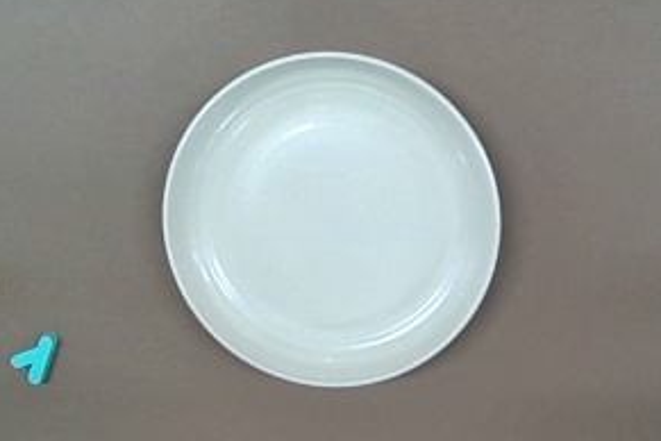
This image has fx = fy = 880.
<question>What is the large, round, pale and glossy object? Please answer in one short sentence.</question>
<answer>It is a plate.</answer>
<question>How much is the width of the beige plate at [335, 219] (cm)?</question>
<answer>~20.0 cm.</answer>
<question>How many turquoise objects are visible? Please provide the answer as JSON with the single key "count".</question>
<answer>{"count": 1}</answer>
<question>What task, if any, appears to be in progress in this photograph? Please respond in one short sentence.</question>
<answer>No task is clearly in progress, although the small item may be about to be placed on the plate.</answer>
